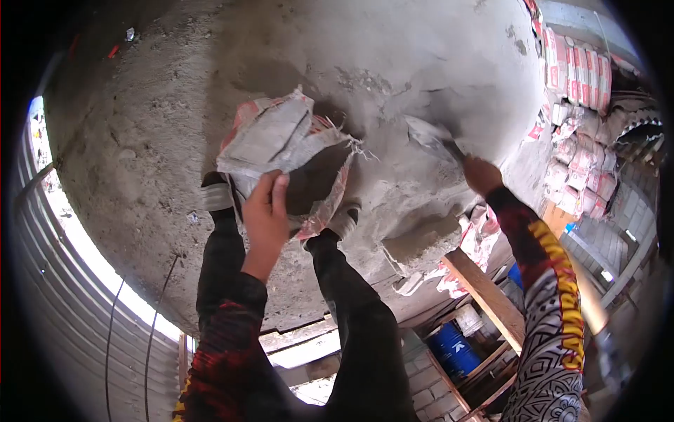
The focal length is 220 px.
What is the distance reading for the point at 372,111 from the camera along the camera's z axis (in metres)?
0.53

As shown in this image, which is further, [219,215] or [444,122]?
[219,215]

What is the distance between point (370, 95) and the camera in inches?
19.46

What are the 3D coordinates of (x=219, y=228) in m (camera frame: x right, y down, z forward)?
(-0.390, 0.053, 0.593)

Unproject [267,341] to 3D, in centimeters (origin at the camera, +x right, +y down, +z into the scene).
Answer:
(-49.9, 84.9, 115.9)

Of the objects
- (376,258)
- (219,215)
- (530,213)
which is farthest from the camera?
(376,258)

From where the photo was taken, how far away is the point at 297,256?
0.90m

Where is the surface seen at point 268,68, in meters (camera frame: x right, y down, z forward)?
(-0.202, -0.383, 0.461)

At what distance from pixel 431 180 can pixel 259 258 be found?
0.73 metres

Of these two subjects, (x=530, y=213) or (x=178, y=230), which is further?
(x=178, y=230)

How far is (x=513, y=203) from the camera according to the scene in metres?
0.28

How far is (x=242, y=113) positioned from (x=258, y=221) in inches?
14.10

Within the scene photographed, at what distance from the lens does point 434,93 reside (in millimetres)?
494

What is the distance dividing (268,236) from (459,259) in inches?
36.00

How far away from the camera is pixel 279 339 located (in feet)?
3.94

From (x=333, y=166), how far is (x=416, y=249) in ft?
1.70

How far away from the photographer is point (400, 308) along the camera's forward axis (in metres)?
1.50

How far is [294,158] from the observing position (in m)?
0.31

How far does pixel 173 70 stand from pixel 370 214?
901mm

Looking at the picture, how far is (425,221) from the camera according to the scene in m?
0.97

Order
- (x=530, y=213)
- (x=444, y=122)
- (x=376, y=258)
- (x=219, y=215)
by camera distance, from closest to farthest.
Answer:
(x=530, y=213)
(x=444, y=122)
(x=219, y=215)
(x=376, y=258)

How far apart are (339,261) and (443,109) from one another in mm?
582
